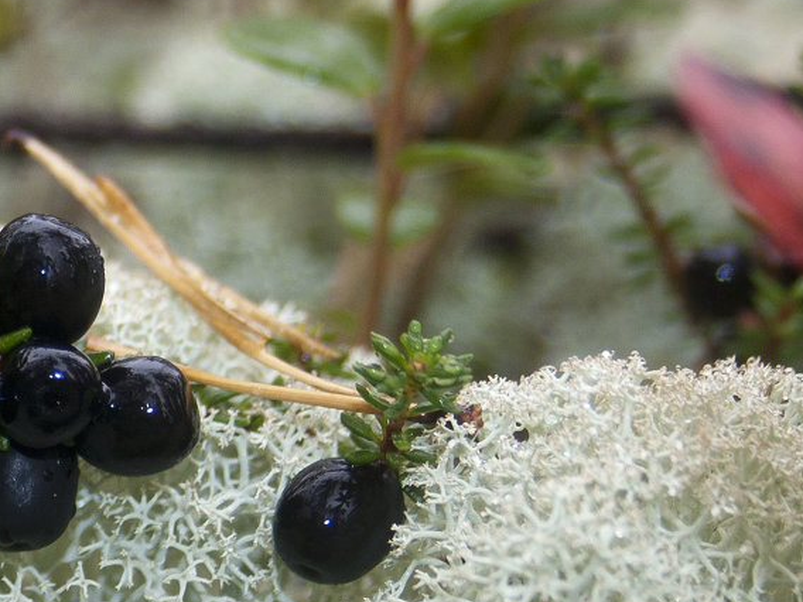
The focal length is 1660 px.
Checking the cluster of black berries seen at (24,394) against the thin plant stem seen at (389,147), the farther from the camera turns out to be the thin plant stem.
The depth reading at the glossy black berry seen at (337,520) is 10.5 centimetres.
